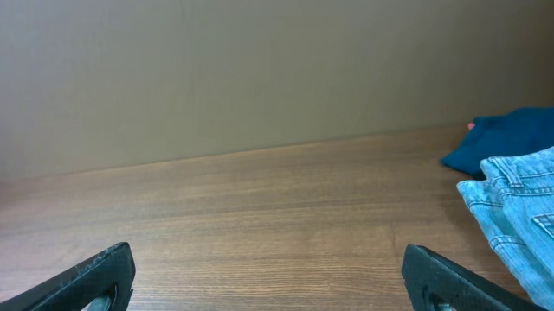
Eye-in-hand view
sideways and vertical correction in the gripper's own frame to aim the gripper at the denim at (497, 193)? right by 24.8 cm; down by 9.8 cm
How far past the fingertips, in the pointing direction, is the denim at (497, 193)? 19.4 cm
